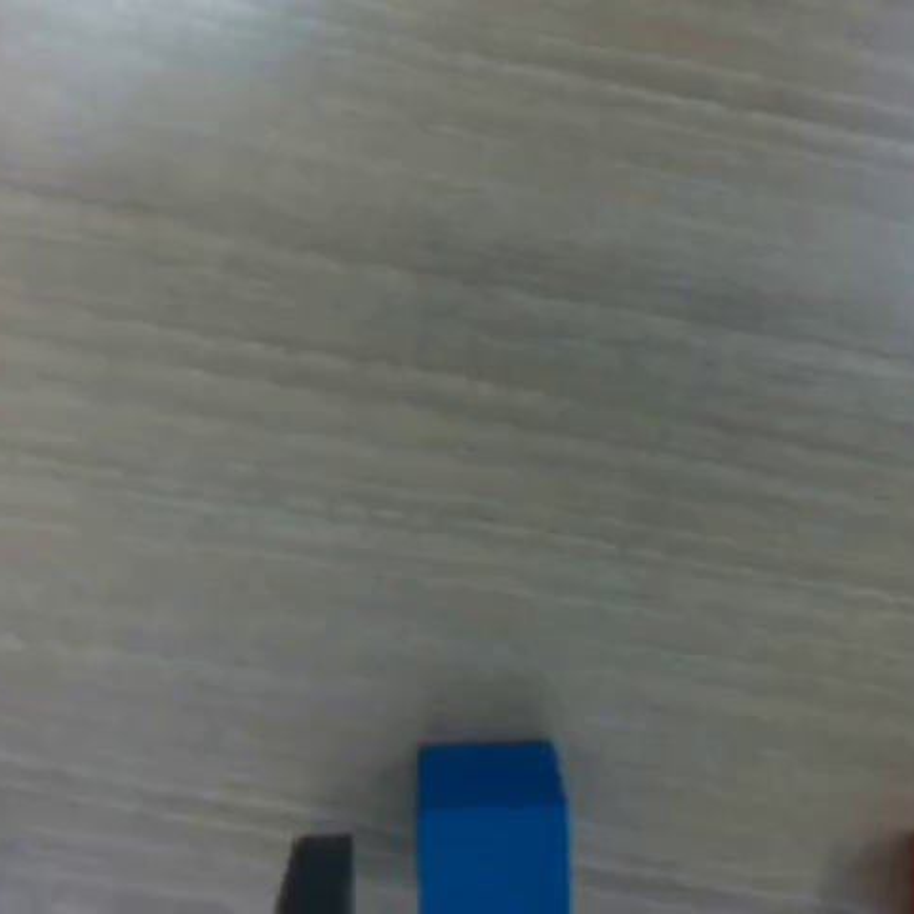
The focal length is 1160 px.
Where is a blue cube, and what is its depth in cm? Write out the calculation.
Location: (492, 798)
Endpoints: (417, 827), (568, 827)
Apparent span = 568 - 417 = 151 px
Real span: about 2.5 cm
Distance from the camera = focal length * real span / apparent span = 1160 * 2.5 / 151 = 19.2 cm
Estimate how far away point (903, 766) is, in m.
0.223
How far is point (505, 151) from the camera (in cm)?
19.9
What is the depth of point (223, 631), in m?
0.213
